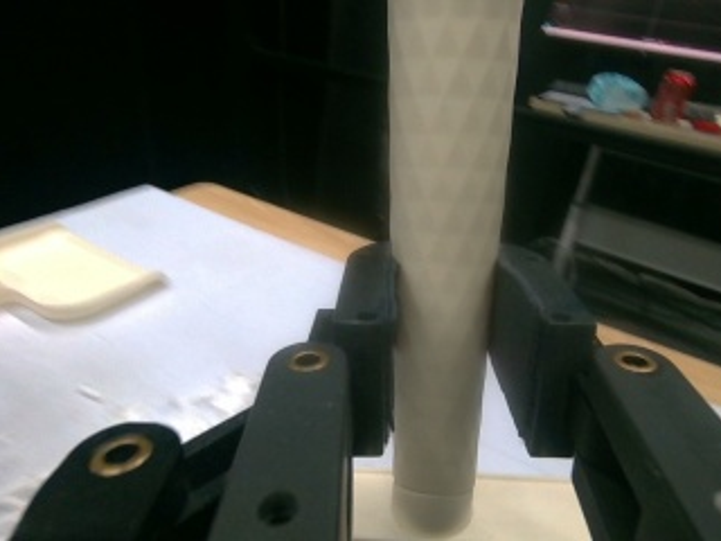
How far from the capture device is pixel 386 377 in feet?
0.258

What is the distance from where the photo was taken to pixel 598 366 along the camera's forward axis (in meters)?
0.068

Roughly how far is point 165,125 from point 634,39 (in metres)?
1.335

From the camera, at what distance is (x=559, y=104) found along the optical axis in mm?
1159

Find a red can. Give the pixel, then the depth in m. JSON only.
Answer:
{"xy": [674, 95], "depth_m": 1.067}

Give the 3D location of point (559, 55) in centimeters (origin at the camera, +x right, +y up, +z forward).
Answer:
(62.4, 67.3, 147.5)

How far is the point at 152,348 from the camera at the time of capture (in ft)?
1.378

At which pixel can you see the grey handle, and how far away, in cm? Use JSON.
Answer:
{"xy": [449, 170], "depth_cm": 8.6}

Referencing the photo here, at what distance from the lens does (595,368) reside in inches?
2.71

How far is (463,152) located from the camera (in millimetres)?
85

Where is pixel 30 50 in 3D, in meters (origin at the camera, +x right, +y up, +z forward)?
(-0.637, 0.427, 1.004)

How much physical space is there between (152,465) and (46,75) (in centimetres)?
122.5

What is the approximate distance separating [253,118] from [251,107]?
1.29 inches

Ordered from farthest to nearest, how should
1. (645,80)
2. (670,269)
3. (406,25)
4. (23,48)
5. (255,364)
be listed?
(670,269)
(645,80)
(23,48)
(255,364)
(406,25)

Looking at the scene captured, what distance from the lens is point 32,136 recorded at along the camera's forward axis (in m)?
1.042

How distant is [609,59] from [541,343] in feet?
5.397

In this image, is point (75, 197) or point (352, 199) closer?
point (75, 197)

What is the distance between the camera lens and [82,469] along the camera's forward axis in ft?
0.193

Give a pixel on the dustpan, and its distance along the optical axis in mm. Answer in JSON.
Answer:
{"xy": [61, 271], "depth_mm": 508}

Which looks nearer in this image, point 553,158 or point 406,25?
point 406,25
